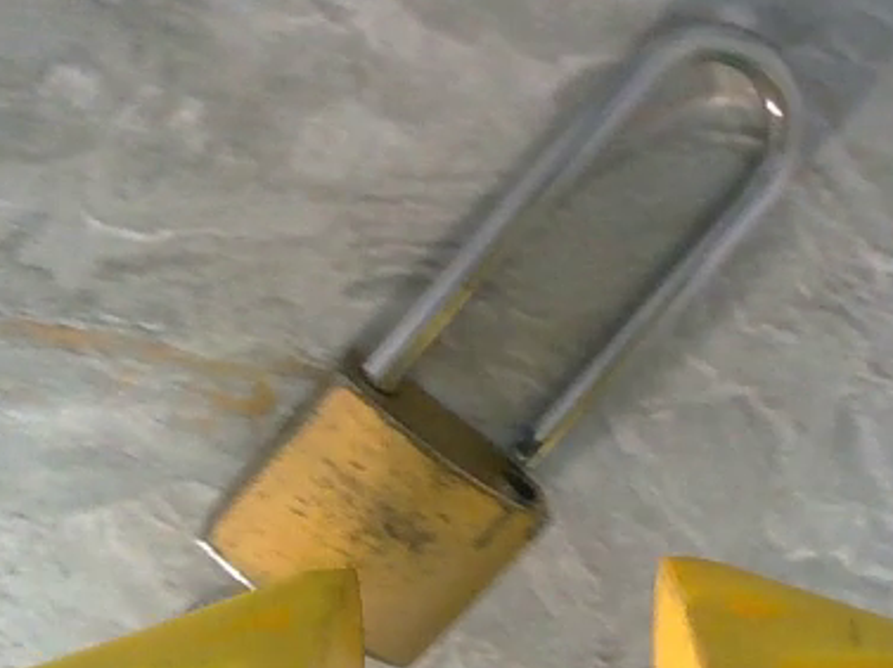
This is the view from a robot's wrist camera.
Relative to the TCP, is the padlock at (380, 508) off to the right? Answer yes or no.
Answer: No
